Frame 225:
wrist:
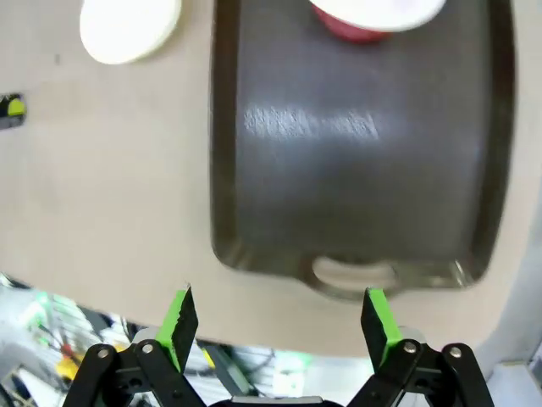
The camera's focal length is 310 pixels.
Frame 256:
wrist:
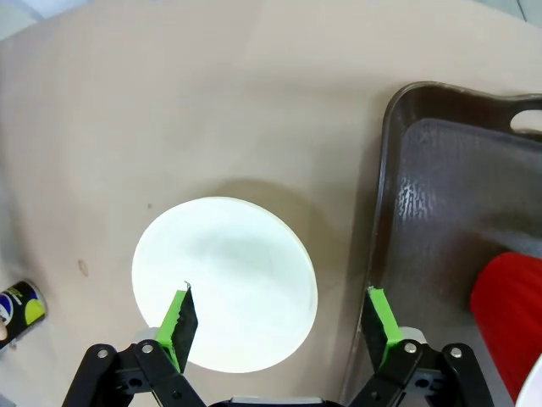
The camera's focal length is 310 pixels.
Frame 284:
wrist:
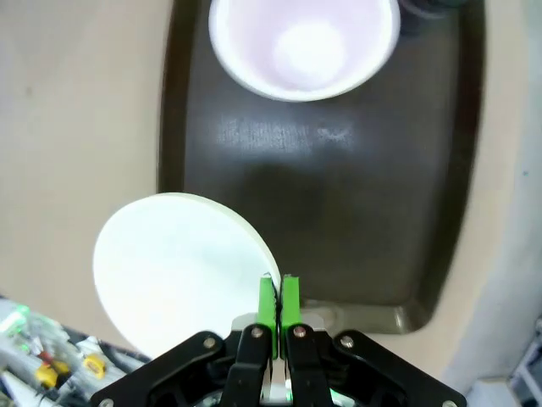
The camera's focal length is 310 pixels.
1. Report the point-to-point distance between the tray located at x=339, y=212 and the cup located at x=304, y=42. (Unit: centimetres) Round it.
16 cm
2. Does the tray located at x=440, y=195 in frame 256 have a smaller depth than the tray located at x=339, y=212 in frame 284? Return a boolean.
true
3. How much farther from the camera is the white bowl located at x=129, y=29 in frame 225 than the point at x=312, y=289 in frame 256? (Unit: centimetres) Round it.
6 cm
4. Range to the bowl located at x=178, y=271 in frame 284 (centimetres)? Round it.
18 cm
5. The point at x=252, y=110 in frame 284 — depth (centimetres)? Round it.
27 cm
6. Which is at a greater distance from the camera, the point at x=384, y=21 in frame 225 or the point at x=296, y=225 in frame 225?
the point at x=296, y=225 in frame 225
